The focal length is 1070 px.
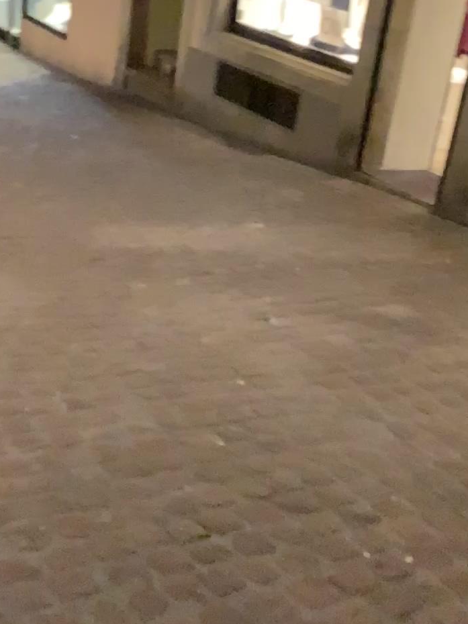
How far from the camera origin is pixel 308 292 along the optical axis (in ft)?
13.8

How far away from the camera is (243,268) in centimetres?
443

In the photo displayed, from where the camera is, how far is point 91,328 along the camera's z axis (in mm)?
3541

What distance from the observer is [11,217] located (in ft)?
15.3

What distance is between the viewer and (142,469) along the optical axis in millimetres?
2660

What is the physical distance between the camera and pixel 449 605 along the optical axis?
7.53 ft

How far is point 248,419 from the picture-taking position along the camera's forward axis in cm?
303

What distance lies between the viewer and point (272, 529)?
2.48m
